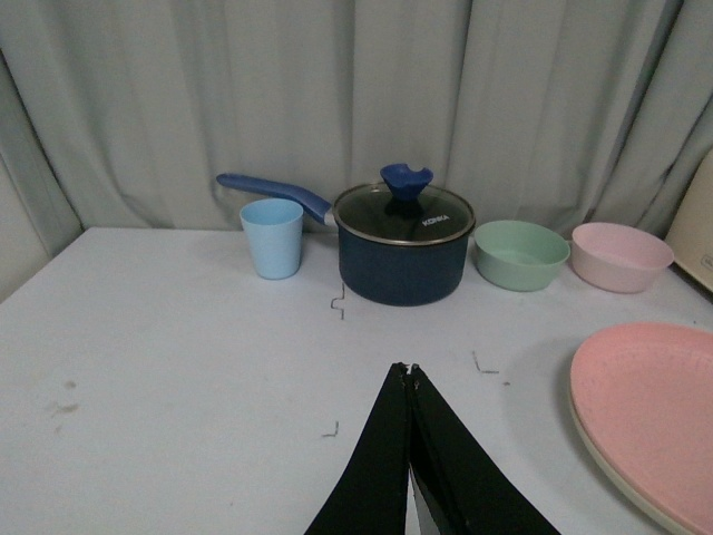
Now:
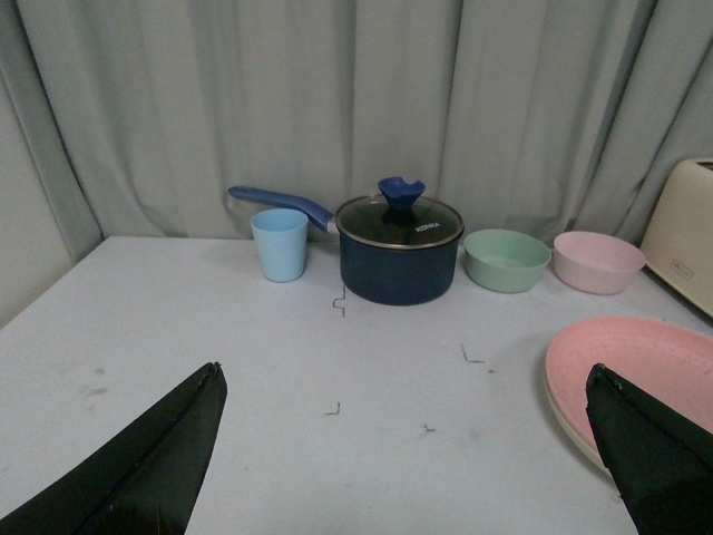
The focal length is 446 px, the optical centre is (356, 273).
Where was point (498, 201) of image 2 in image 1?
[512, 190]
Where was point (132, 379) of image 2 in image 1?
[106, 393]
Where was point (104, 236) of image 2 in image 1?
[83, 227]
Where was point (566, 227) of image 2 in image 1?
[585, 218]
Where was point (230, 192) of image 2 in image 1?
[218, 180]
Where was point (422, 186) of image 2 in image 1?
[430, 174]
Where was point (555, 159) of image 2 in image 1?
[575, 144]
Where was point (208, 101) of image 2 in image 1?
[191, 79]
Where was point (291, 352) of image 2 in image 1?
[284, 361]
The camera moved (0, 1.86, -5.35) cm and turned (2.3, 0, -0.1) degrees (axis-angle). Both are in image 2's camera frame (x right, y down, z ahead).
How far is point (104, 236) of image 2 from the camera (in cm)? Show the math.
In image 1: (83, 227)
Lens distortion: small
Corrected for the turn = (83, 227) rotated by (-2.3, 0, 0.1) degrees = (84, 245)
Disparity in x = 84 - 104 = -20 px
Pixels from centre = 84 - 356 = -272 px
Depth = (focal length × move right - pixels from centre × move ahead) / disparity = (446 × 0 - (-272) × (-5.35)) / (-20) = (0 - 1455.2) / (-20) = -1455.2 / (-20) = 72.8 cm
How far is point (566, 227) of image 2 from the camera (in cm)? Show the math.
In image 1: (585, 218)
Lens distortion: small
Corrected for the turn = (585, 218) rotated by (-2.3, 0, 0.1) degrees = (584, 236)
Disparity in x = 584 - 566 = 18 px
Pixels from centre = 584 - 356 = 228 px
Depth = (focal length × move right - pixels from centre × move ahead) / disparity = (446 × 0 - 228 × (-5.35)) / 18 = (0 - (-1219.8)) / 18 = 1219.8 / 18 = 67.8 cm
